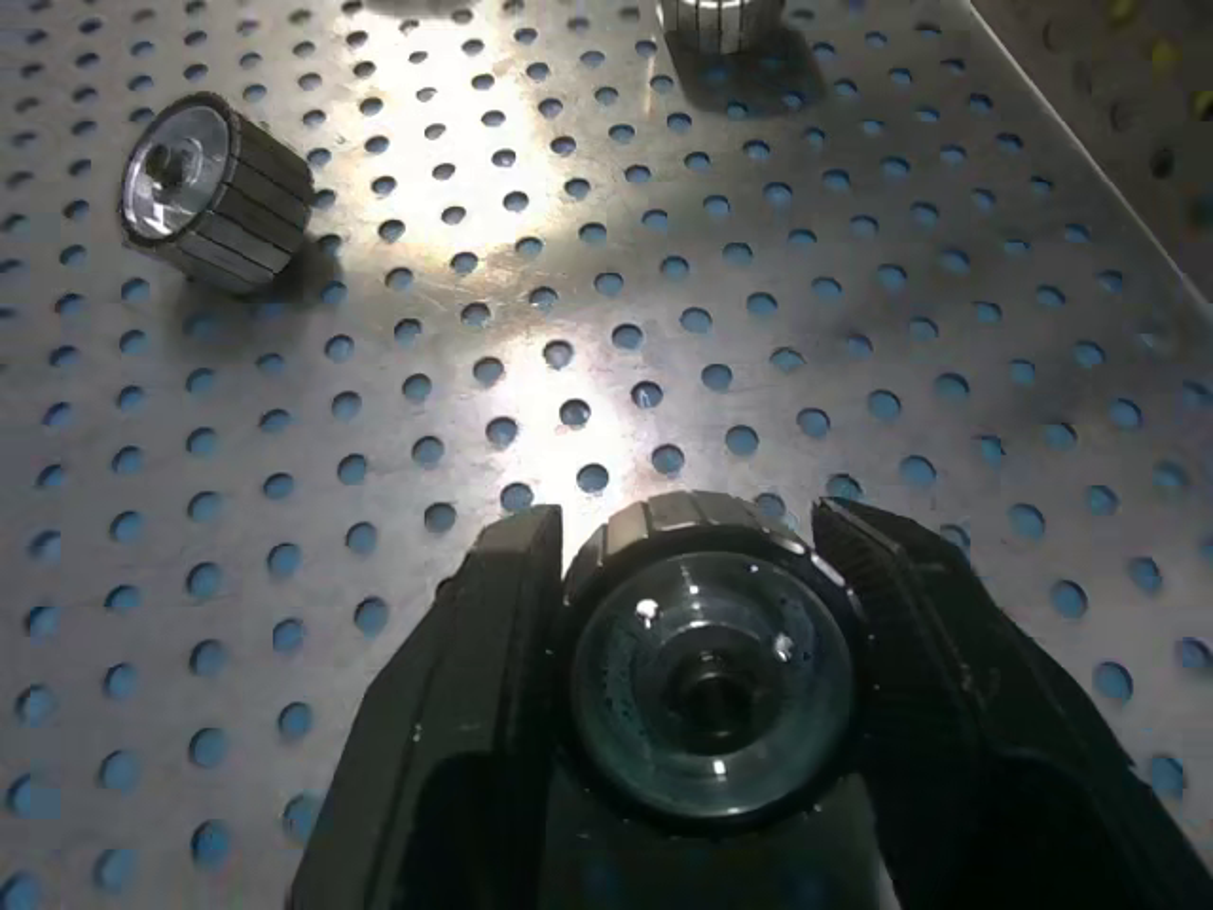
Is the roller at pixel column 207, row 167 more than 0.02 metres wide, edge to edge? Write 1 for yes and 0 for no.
1

